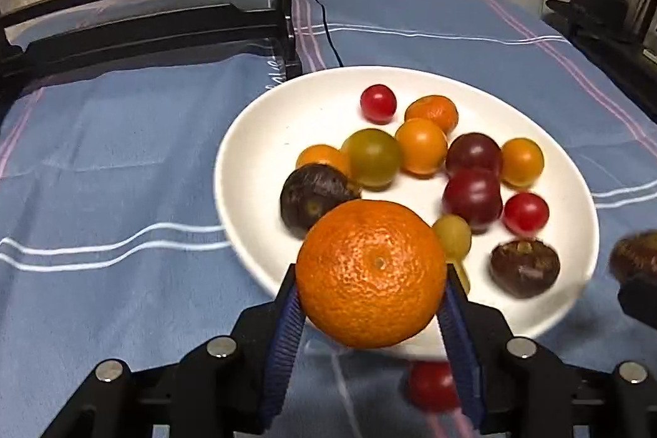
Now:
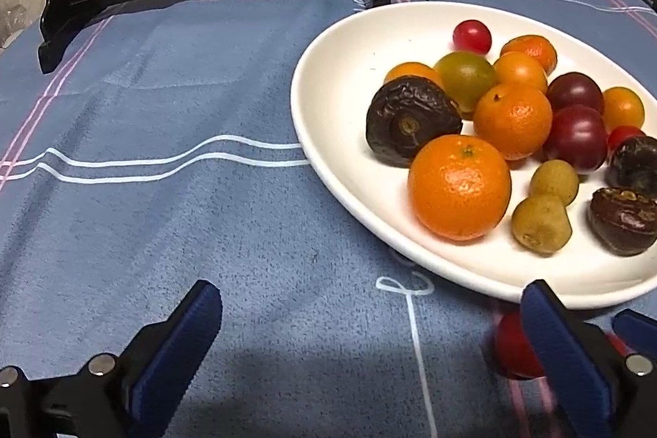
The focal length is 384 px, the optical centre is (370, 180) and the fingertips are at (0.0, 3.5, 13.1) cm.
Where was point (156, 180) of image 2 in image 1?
[106, 266]
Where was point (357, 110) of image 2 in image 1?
[273, 188]
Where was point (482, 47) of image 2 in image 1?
[387, 109]
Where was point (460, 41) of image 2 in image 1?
[367, 106]
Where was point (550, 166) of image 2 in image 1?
[447, 222]
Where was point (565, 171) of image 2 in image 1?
[462, 228]
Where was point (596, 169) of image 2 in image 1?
[493, 222]
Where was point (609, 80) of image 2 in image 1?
[509, 131]
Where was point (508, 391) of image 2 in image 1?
[428, 424]
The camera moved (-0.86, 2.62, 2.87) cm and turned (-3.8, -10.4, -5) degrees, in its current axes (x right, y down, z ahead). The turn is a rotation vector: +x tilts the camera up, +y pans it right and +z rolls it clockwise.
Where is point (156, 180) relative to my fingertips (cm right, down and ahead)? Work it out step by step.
In image 1: (106, 266)
Lens distortion: too large to triangulate
Depth by eye ≈ 18.7 cm
Right of the camera ≈ -11.7 cm
Down from the camera ≈ 0.0 cm
Offset = (right, down, depth) - fingertips = (-11.7, 0.0, 18.7) - (0.0, 3.5, 13.1) = (-11.7, -3.5, 5.6) cm
If I closed now, would that point be between the fingertips? no
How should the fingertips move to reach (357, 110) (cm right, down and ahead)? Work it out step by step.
In image 1: (273, 188)
Lens distortion: small
Corrected for the turn = (273, 188) rotated by (3.8, 10.4, 5) degrees = (345, 157)
Parallax in y = 157 - 110 = 47 px
Pixels from centre = 157 - 180 = -23 px
Depth = (focal length * move down - pixels from centre * move ahead) / parallax = (384 * 2.62 - (-23) * 2.87) / 47 = (1006.08 - (-66.01)) / 47 = 1072.09 / 47 = 22.8 cm
Right of the camera = (x - centre x) * depth / focal length = (357 - 370) * 22.8 / 384 = -0.8 cm
Down from the camera = (y - centre y) * depth / focal length = (110 - 180) * 22.8 / 384 = -4.2 cm
Offset = (right, down, depth) - fingertips = (-0.8, -4.2, 22.8) - (0.0, 3.5, 13.1) = (-0.8, -7.7, 9.7) cm
If I closed now, would that point be between the fingertips? no
